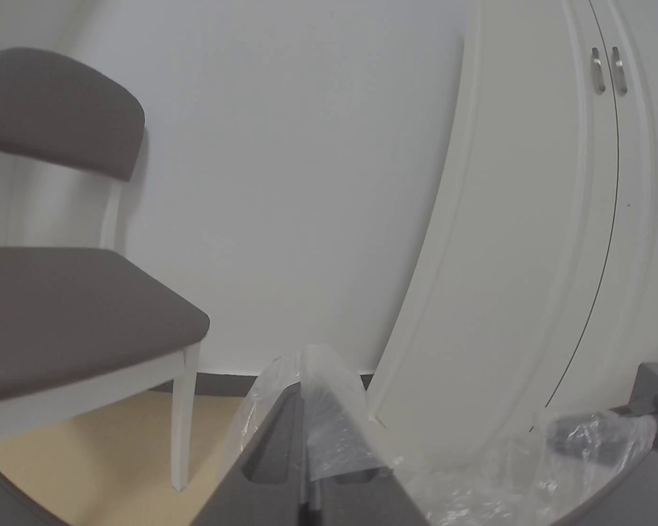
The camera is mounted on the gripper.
[INFO] depth to pixel [229, 188] (mm): 570
[INFO] range to pixel [234, 371] (mm): 701
[INFO] nearer of pixel [176, 415] and pixel [417, 131]: pixel [176, 415]
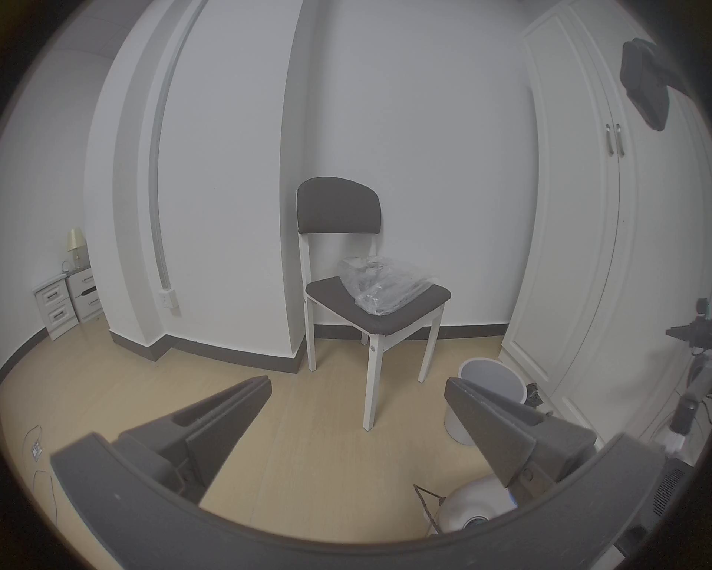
[INFO] depth to pixel [309, 211] (mm): 587
[INFO] range to pixel [431, 263] (mm): 929
[INFO] nearer of pixel [446, 238] and pixel [368, 270]: pixel [368, 270]
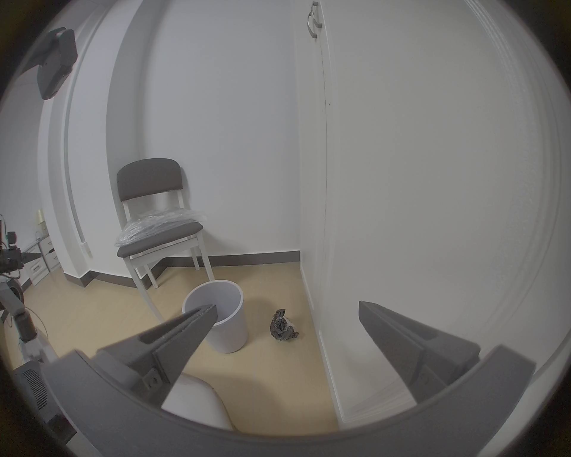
[INFO] depth to pixel [376, 240] (mm): 174
[INFO] range to pixel [357, 269] (mm): 227
[INFO] nearer of pixel [256, 216] and pixel [348, 123]: pixel [348, 123]
